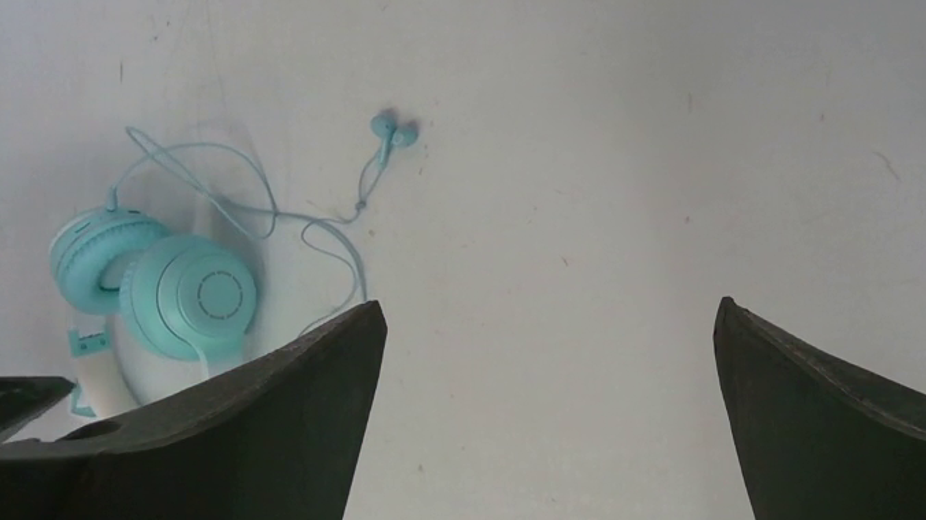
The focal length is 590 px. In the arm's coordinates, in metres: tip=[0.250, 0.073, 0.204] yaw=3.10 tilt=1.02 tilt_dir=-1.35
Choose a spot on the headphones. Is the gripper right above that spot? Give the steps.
Headphones: pixel (147, 273)
Spot straight below the gripper: (685, 305)
Error right in the picture ≈ -0.345 m
Error up in the picture ≈ 0.022 m
Picture right, in the arm's axes = (cos(yaw), sin(yaw)) = (cos(3.10), sin(3.10)) = (-0.999, 0.042)
Picture up, in the arm's axes = (-sin(yaw), cos(yaw)) = (-0.042, -0.999)
Move = error right · picture right + error up · picture up = -0.345 · (-0.999, 0.042) + 0.022 · (-0.042, -0.999) = (0.344, -0.036) m
Target = tip + move = (0.250, 0.073) + (0.344, -0.036) = (0.594, 0.037) m
Distance to move = √(0.344² + (-0.036)²) = 0.346 m
Lined up (within 0.02 m)? 0.346 ≥ 0.02, so no
